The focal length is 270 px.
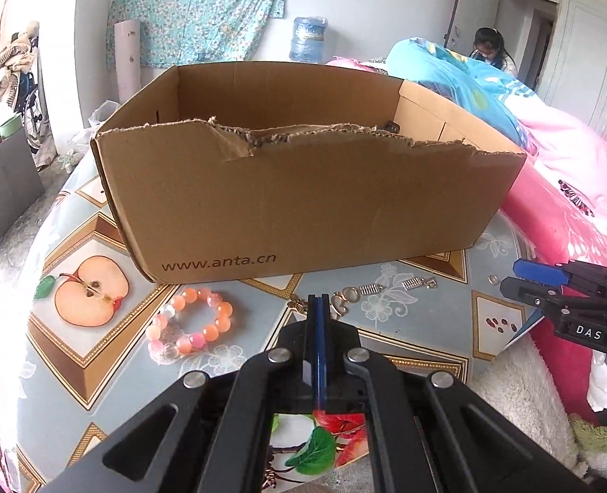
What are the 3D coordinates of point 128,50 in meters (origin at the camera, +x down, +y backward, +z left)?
(-1.323, -1.166, 1.238)

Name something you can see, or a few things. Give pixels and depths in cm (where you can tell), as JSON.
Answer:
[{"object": "person", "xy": [489, 48], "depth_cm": 105.7}, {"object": "water jug", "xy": [308, 39]}, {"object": "gold chain bracelet", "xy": [371, 289]}, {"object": "open cardboard box", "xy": [307, 203], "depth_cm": 14.7}, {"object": "small gold ring", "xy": [493, 279]}]

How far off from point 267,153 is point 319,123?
0.247 m

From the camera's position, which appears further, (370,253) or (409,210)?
(370,253)

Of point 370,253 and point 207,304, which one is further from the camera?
point 370,253

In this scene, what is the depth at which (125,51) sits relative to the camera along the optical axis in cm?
116.5

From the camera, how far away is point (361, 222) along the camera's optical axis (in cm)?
17.0

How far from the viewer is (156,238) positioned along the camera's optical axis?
14.0 centimetres

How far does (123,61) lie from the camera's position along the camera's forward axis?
1.208m

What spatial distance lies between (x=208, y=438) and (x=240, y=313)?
11.3cm

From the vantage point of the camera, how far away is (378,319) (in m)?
0.175

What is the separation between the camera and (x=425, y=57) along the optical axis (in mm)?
451

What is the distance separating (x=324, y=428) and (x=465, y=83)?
25.84 inches

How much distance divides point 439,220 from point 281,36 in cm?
219.7

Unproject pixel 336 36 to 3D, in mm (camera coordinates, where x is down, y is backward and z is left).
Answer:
(-1726, -1705, -244)

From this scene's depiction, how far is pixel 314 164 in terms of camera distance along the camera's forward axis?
0.128 m

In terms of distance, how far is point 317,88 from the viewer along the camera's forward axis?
0.295 m

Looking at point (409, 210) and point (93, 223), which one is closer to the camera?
point (409, 210)
